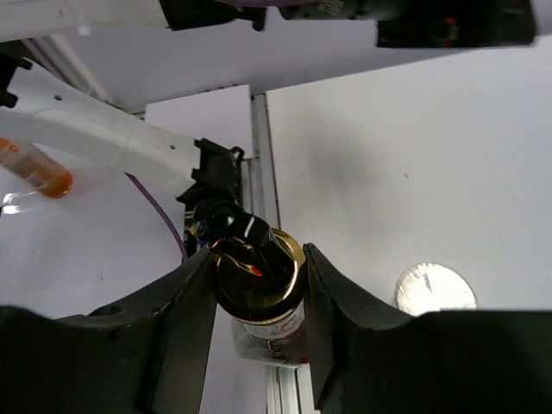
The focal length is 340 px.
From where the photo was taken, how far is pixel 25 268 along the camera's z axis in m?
0.576

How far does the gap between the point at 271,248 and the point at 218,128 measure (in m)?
0.578

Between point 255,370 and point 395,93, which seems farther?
point 395,93

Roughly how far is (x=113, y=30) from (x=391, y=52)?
518 millimetres

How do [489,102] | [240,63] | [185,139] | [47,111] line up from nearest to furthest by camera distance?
1. [47,111]
2. [185,139]
3. [489,102]
4. [240,63]

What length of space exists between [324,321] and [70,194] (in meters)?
0.726

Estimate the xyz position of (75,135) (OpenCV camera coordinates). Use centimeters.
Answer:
(-20.1, -7.7, 33.6)

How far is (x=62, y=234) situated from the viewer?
1.960 ft

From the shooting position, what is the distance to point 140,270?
536 mm

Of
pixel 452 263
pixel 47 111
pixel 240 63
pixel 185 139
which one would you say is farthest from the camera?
pixel 240 63

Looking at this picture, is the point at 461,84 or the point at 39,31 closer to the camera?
the point at 39,31

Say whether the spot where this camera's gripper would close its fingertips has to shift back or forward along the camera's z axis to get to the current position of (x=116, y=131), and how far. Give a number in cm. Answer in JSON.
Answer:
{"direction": "forward", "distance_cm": 20.5}

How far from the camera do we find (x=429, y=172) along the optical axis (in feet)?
1.738

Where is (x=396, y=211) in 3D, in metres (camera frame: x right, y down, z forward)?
(0.181, -0.001, 0.508)

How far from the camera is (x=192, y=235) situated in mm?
528

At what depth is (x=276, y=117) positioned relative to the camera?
640 millimetres

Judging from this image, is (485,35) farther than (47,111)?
No

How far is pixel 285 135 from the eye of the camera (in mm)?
616

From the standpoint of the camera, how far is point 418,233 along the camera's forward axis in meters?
0.486

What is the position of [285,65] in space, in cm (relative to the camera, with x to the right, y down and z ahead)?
(1.9, -29.3, 67.4)

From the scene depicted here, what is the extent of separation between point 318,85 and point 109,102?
17.03 inches

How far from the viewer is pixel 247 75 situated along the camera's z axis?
68.6 centimetres

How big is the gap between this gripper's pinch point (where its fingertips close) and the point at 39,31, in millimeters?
247

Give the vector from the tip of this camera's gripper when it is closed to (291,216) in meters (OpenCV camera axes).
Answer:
(0.031, -0.009, 0.386)

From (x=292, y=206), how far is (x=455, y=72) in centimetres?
40.0

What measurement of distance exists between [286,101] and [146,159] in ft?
1.184

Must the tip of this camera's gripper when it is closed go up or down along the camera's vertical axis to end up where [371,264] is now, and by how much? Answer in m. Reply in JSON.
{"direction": "down", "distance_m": 0.057}
